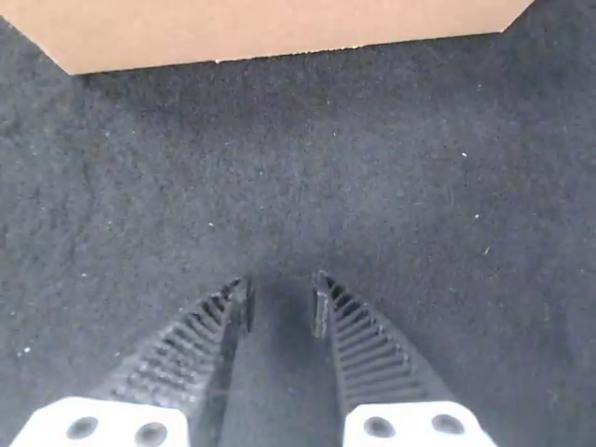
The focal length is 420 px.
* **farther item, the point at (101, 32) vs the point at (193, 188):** point at (193, 188)
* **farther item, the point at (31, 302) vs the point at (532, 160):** point at (532, 160)
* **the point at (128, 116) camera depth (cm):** 16
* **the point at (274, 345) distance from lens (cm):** 14
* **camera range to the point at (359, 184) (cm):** 17
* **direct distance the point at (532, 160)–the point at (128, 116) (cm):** 16
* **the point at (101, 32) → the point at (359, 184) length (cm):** 10
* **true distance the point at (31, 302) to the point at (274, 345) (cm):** 9
